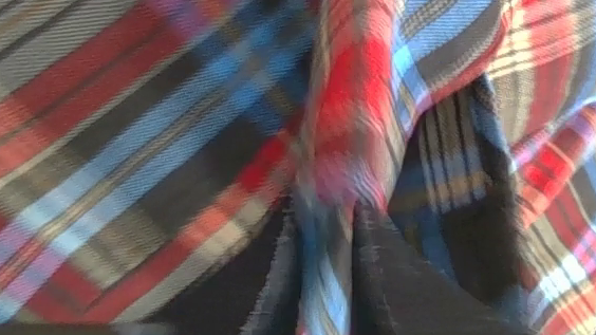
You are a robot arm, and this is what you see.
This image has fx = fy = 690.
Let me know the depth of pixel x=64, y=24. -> Estimated at 17.3 cm.
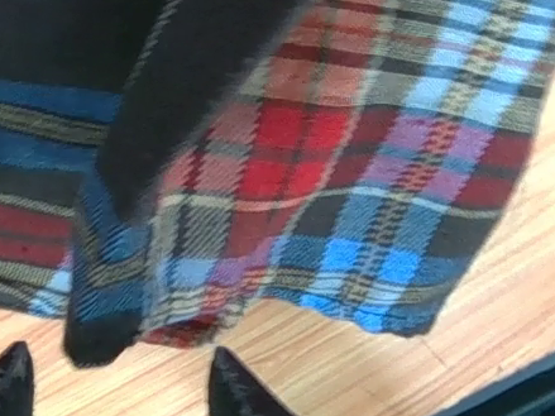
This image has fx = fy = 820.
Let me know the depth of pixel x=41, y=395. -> Estimated at 23.6 cm.
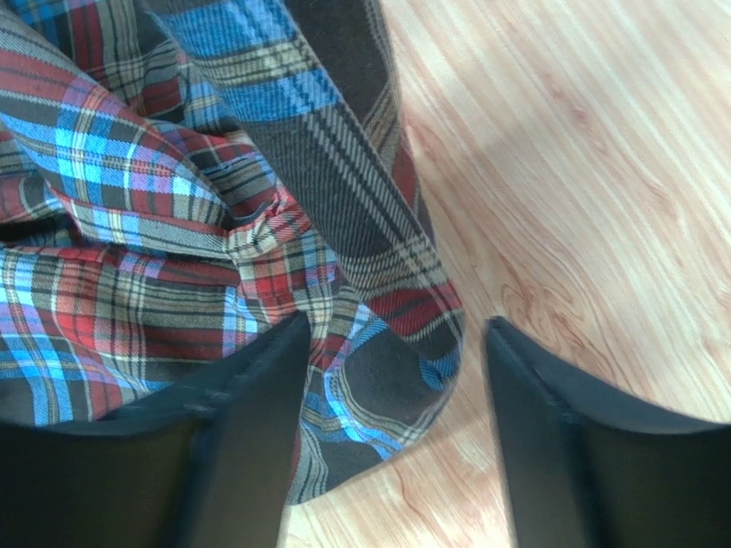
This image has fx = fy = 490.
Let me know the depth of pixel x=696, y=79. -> Estimated at 24.5 cm.
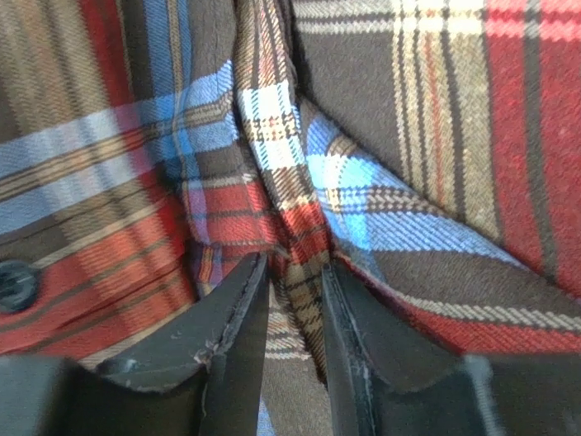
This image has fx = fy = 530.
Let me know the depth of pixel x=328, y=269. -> Estimated at 13.2 cm.
